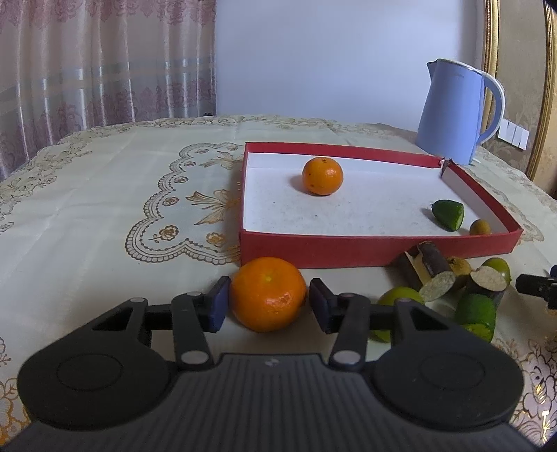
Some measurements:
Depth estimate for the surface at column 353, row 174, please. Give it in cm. Somewhere near 32.9 cm.
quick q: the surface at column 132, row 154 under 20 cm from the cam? no
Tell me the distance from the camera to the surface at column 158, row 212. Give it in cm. About 24.0 cm from the camera.
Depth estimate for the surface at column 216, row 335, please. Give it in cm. I'd estimate 13.8 cm.
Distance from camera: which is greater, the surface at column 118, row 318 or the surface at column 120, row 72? The farther one is the surface at column 120, row 72.
